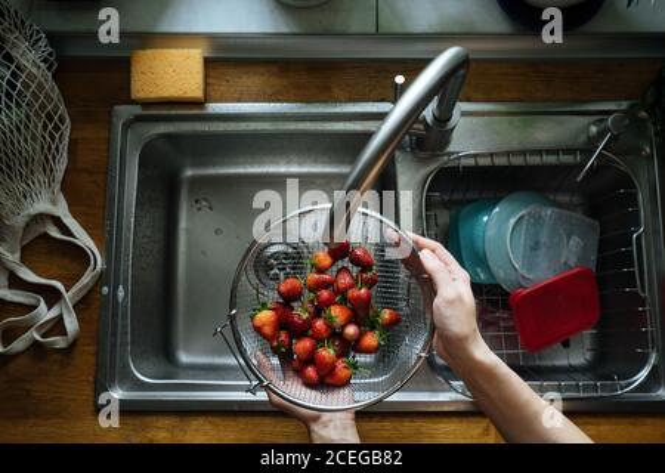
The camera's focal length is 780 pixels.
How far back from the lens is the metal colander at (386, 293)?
97.5 cm.

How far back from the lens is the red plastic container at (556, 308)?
99.6 cm.

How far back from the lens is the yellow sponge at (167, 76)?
100.7 cm.

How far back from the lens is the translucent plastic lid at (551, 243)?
102.1 cm.

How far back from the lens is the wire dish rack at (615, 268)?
104.8 cm.

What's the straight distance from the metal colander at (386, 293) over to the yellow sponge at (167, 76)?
39.5 cm.

